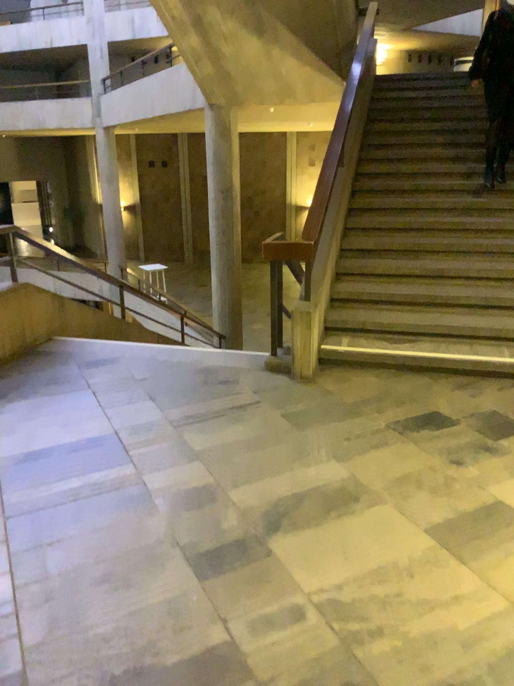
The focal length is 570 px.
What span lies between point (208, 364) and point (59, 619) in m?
2.38

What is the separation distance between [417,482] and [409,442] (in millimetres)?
396

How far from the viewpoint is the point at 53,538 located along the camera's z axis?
2.28m

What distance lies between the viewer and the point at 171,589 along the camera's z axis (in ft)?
6.61

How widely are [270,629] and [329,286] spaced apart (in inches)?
122

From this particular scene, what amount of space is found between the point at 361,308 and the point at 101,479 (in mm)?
2509

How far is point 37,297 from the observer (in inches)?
181

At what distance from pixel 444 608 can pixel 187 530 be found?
1013 mm

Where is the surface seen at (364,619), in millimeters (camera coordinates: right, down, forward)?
(358, 937, 1874)

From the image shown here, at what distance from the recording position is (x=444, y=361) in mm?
3992

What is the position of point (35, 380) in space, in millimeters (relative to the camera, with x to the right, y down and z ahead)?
(-1532, 312, 3928)

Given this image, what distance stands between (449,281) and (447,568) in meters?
2.89

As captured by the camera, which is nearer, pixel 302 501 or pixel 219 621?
pixel 219 621

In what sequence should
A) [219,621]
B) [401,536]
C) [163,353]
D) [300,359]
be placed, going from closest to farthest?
[219,621] → [401,536] → [300,359] → [163,353]

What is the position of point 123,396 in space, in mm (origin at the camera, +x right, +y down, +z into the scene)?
(-854, 393, 3645)

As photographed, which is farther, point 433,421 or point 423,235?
point 423,235

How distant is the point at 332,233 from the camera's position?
4.04m

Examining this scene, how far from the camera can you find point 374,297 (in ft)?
14.8

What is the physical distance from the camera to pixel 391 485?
2631mm

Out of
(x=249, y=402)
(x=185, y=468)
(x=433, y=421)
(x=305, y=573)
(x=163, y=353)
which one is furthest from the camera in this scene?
(x=163, y=353)

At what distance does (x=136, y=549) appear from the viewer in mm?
2217

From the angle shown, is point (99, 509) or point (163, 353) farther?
point (163, 353)

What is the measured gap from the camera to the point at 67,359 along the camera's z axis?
4340 mm
